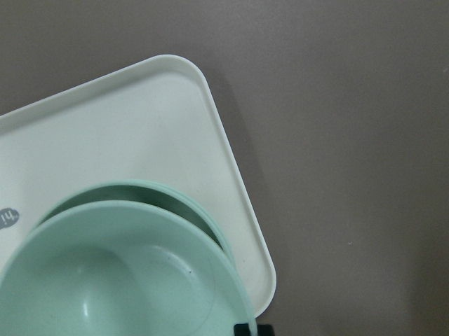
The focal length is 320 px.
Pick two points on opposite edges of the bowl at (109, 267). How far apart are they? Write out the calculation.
Physical size ~ 12.9 cm
Edges: (5, 268), (233, 268)
Size in pixels = 233 - 5 = 228 px
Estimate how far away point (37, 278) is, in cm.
19.1
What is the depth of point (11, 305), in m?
0.18
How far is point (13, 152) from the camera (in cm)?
27.6
